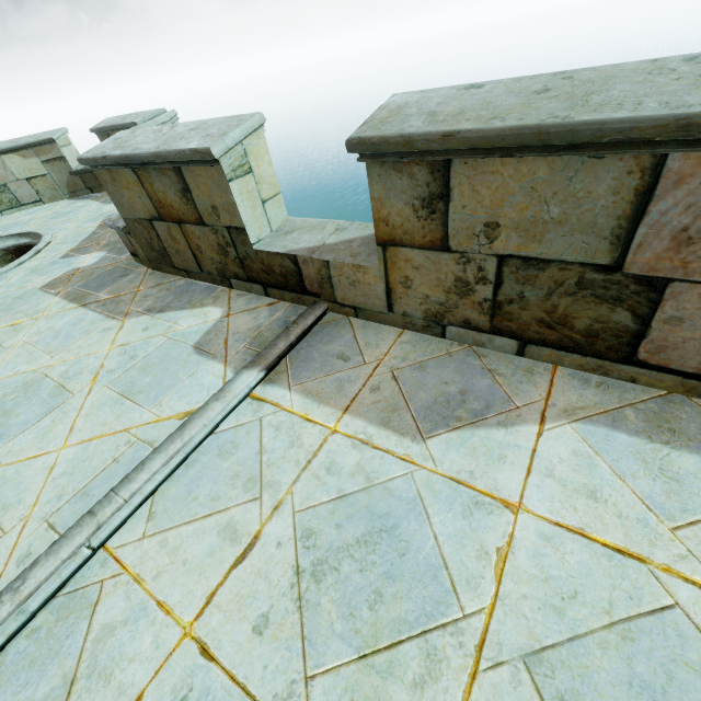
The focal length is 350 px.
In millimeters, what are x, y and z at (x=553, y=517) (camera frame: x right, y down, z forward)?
(991, 815, 1710)

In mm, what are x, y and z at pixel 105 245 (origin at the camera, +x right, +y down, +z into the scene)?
(-4267, -1823, 6109)

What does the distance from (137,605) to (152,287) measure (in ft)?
12.3

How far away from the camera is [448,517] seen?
1.79 m

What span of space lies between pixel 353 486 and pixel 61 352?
11.7 feet

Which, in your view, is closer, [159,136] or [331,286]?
[331,286]

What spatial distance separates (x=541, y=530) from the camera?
168 centimetres

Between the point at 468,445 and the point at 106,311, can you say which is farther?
the point at 106,311

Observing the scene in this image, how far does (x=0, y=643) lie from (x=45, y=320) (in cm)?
381

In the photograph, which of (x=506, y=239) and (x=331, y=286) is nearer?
(x=506, y=239)

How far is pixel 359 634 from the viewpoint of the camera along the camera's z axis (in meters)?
1.50

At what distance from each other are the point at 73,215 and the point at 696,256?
1084cm

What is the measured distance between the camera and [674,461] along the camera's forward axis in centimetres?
181

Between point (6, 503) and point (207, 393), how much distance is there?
1.42m

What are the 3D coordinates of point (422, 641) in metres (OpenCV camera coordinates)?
(0.30, 1.20, 1.45)

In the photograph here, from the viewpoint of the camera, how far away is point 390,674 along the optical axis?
1393mm

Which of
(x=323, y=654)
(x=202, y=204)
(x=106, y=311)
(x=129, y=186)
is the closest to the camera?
(x=323, y=654)

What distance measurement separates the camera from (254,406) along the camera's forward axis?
2611 mm

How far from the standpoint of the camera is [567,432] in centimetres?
203

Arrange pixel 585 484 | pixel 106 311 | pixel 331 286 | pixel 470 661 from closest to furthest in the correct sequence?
pixel 470 661
pixel 585 484
pixel 331 286
pixel 106 311

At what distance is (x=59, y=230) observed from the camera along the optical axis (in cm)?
743

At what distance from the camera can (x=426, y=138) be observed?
6.14ft

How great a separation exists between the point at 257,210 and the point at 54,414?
2.49 m
